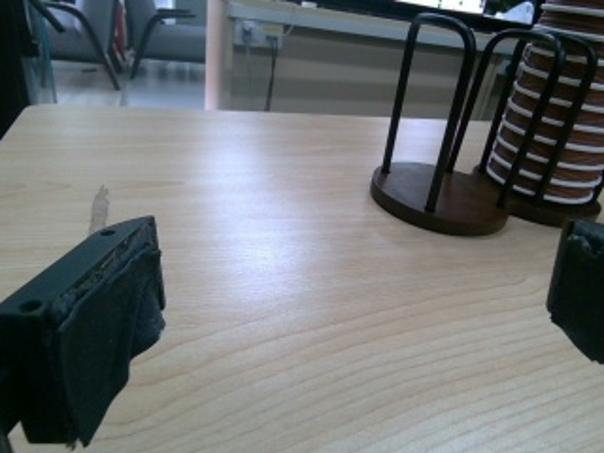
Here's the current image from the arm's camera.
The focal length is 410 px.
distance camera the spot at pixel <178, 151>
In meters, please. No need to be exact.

0.35m.

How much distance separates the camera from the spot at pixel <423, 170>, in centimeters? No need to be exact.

35cm.

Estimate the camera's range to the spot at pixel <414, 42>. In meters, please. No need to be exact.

0.28m.

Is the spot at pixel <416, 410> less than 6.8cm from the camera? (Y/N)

N.

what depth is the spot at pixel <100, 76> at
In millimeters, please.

3195mm.

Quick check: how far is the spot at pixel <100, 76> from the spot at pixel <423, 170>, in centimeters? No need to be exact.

348cm.

